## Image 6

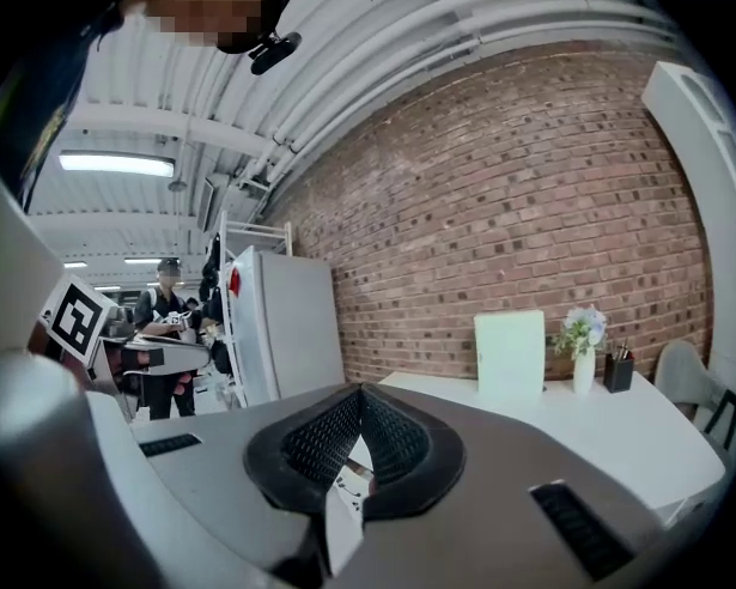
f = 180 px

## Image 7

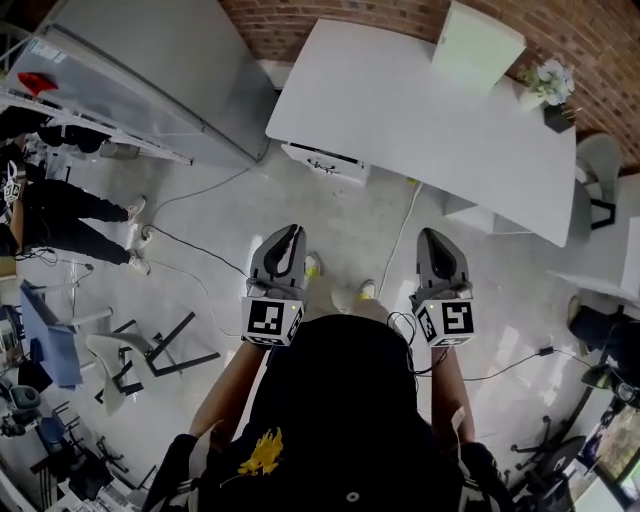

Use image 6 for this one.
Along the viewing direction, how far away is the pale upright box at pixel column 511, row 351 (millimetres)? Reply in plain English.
I'd say 536 mm.
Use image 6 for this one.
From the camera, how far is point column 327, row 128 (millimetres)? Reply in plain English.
Close to 1024 mm.
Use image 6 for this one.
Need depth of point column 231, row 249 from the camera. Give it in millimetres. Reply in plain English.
The camera is 1250 mm from point column 231, row 249.
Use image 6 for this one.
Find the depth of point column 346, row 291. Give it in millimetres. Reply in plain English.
Somewhere near 1234 mm.
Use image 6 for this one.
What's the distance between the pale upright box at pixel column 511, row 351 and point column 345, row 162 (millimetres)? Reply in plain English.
My estimate is 1525 mm.
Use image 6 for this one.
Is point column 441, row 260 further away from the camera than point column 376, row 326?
No
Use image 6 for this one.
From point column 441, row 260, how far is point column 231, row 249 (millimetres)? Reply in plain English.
About 1544 mm.
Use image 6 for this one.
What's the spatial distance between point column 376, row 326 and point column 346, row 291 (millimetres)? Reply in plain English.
324 mm or so.
